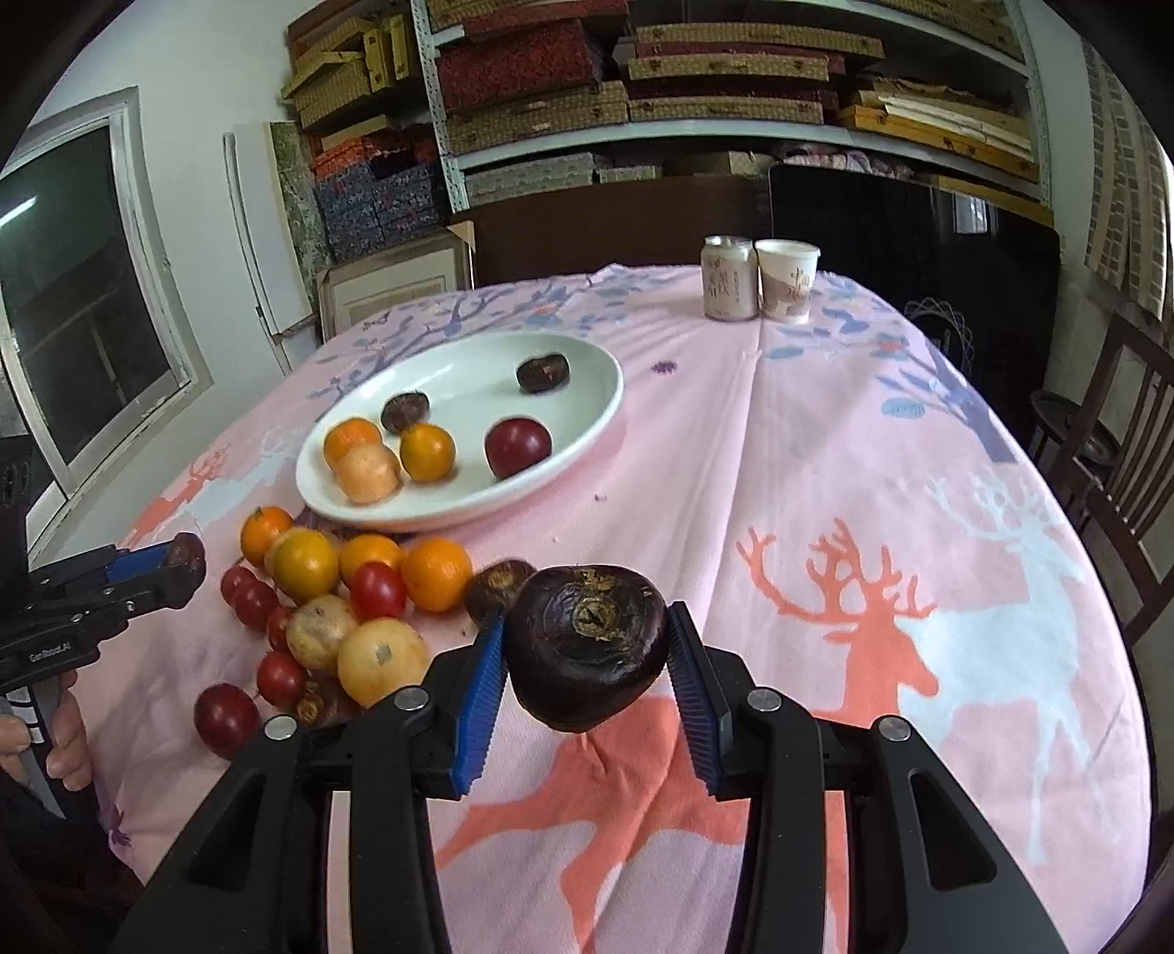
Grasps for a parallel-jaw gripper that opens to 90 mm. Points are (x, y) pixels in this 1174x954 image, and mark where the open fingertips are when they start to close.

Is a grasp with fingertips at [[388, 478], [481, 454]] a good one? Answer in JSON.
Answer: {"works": false, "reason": "blocked"}

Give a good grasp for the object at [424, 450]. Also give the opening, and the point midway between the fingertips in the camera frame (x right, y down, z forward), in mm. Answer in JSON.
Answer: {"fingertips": [[410, 490], [459, 448]], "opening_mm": 48, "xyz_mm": [-104, -21, 291]}

